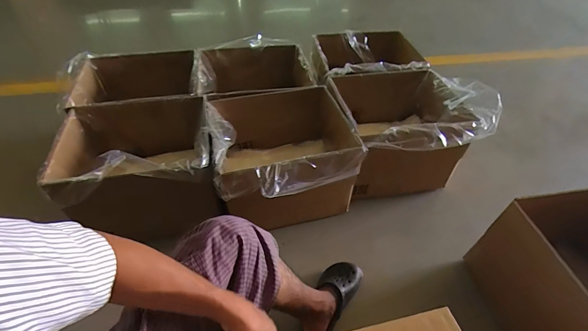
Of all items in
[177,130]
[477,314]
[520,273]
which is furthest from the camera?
[177,130]

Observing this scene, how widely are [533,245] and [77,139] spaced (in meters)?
1.253

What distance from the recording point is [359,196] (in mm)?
1075

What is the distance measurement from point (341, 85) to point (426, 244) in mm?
609

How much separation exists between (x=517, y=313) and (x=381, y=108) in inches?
29.84

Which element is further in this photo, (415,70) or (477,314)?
(415,70)

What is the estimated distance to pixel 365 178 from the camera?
1.000 metres

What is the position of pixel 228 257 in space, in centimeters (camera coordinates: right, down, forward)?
(-10.5, 14.9, 50.1)

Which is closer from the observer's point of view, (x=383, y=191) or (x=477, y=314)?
(x=477, y=314)

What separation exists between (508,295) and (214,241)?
766 mm

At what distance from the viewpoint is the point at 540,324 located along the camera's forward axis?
71.8 cm

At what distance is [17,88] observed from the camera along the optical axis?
1325mm

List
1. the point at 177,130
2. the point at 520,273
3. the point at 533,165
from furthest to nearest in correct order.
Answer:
1. the point at 533,165
2. the point at 177,130
3. the point at 520,273

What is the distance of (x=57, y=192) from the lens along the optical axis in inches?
29.93

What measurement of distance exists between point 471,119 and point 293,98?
21.73 inches

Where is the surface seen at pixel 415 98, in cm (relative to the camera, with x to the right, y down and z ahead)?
(45.8, -25.0, 116.4)

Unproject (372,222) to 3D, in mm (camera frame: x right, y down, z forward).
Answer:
(264, 193, 1041)

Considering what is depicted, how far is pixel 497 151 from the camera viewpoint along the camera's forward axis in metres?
1.243

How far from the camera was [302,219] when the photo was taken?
1.008 m

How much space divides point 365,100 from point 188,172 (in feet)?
2.350

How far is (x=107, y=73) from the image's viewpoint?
1071 millimetres

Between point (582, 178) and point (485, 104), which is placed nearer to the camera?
point (485, 104)

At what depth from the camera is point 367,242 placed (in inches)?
39.42
